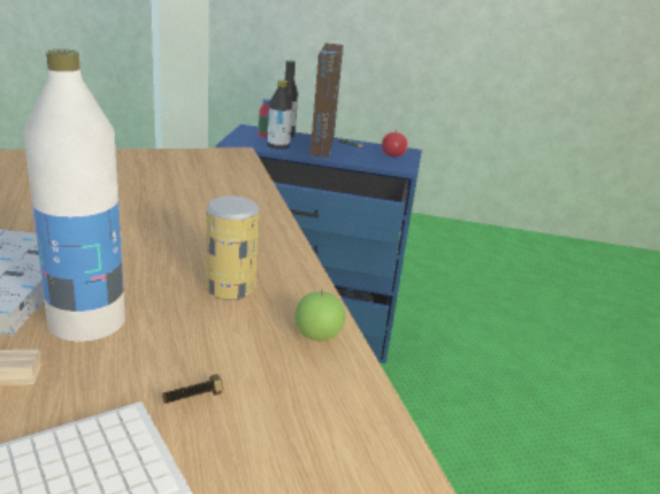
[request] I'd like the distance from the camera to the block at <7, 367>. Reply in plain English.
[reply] From the viewpoint of this photo, the block at <7, 367> is 0.63m away.
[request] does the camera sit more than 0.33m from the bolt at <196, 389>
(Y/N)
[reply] Y
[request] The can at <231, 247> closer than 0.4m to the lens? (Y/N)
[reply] N
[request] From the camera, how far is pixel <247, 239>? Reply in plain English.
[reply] The z-distance from the camera to pixel <247, 239> is 0.79m.
